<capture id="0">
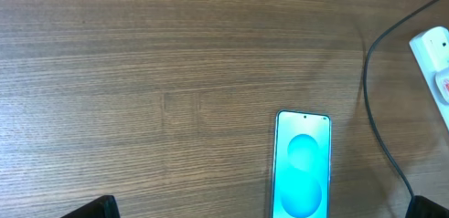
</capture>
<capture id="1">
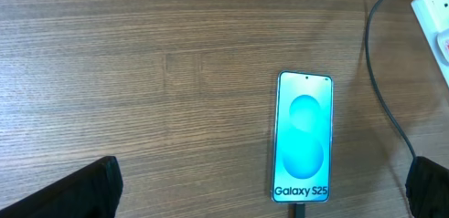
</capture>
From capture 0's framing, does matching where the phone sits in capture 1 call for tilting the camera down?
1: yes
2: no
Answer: 1: yes
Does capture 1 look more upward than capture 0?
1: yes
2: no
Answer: 2: no
